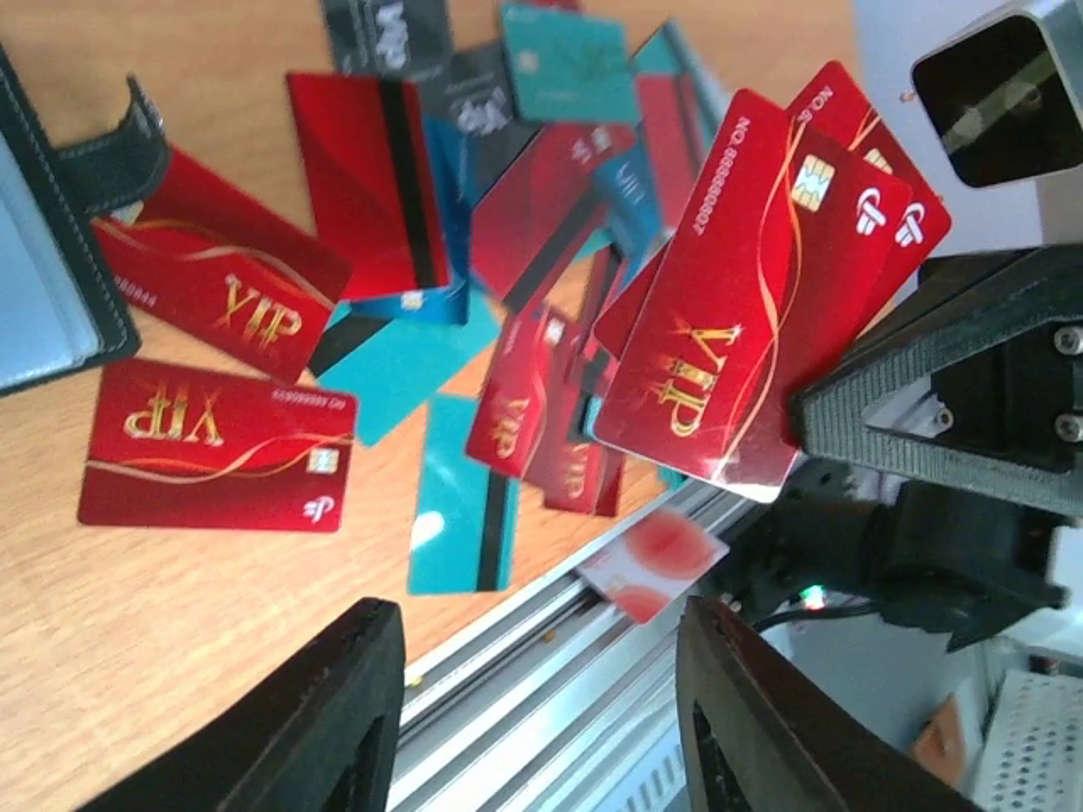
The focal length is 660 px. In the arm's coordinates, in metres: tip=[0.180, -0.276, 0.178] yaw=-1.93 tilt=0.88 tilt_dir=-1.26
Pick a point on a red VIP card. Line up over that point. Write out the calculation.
Red VIP card: at (193, 447)
Spot straight below the gripper: (195, 518)
Gap right in the picture ≈ -0.001 m
Gap up in the picture ≈ 0.023 m
Picture right, in the arm's axes = (cos(yaw), sin(yaw)) = (cos(-1.93), sin(-1.93)) = (-0.352, -0.936)
Picture up, in the arm's axes = (-sin(yaw), cos(yaw)) = (0.936, -0.352)
Move = gap right × picture right + gap up × picture up = -0.001 × (-0.352, -0.936) + 0.023 × (0.936, -0.352) = (0.022, -0.007) m
Target = tip + move = (0.180, -0.276) + (0.022, -0.007) = (0.202, -0.283) m
Distance to move = √(0.022² + (-0.007)²) = 0.023 m
Lined up to begin with (within 0.02 m)? 0.023 ≥ 0.02, so no
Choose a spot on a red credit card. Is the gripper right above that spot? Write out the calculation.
Red credit card: at (784, 241)
Spot straight below the gripper: (195, 518)
Gap right in the picture ≈ 0.080 m
Gap up in the picture ≈ 0.074 m
Picture right, in the arm's axes = (cos(yaw), sin(yaw)) = (cos(-1.93), sin(-1.93)) = (-0.352, -0.936)
Picture up, in the arm's axes = (-sin(yaw), cos(yaw)) = (0.936, -0.352)
Move = gap right × picture right + gap up × picture up = 0.080 × (-0.352, -0.936) + 0.074 × (0.936, -0.352) = (0.041, -0.101) m
Target = tip + move = (0.180, -0.276) + (0.041, -0.101) = (0.221, -0.377) m
Distance to move = √(0.041² + (-0.101)²) = 0.109 m
Lined up (within 0.02 m)? 0.109 ≥ 0.02, so no
